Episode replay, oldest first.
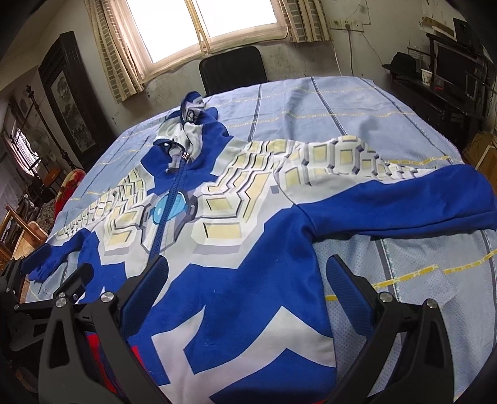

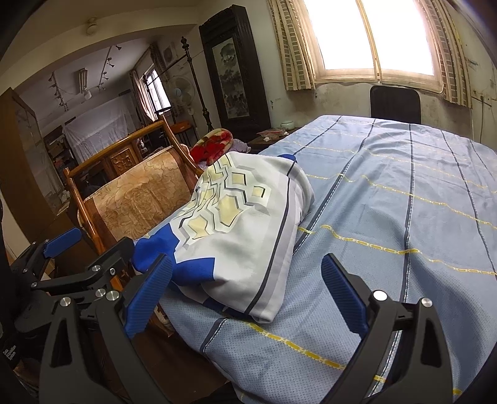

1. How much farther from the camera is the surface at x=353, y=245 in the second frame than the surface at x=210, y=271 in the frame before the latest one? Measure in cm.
5.2
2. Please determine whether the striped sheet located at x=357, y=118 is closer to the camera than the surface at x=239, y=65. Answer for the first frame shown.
yes
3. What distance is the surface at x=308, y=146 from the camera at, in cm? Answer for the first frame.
21.0
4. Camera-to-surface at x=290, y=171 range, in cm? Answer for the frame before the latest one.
19.5
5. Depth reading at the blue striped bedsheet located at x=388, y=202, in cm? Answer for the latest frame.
25.3
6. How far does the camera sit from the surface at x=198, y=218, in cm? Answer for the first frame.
21.4
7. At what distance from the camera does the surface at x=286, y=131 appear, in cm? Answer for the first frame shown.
29.3
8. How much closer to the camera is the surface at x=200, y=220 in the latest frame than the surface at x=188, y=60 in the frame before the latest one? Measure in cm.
78.9
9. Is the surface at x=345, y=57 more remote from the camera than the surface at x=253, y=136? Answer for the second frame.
no
